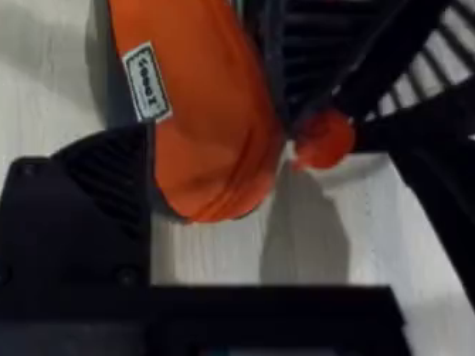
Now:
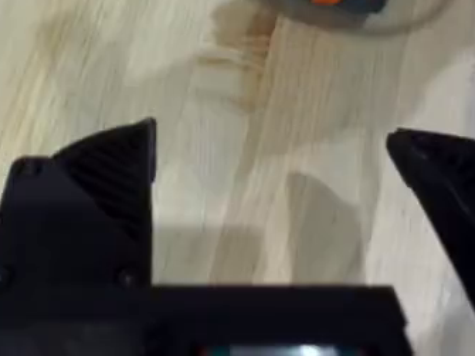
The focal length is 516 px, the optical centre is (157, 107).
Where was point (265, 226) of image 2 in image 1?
out of view
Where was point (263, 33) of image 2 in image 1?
hidden
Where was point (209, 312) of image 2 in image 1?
on the gripper
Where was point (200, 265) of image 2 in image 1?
out of view
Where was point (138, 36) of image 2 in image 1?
out of view
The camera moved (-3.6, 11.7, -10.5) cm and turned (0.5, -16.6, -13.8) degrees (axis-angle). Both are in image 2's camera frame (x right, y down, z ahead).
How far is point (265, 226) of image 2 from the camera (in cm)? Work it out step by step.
In image 1: out of view, so can't triangulate
Estimated depth ≈ 32.7 cm
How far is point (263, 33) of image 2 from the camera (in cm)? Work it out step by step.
In image 1: hidden, so can't triangulate
Estimated depth ≈ 36.2 cm
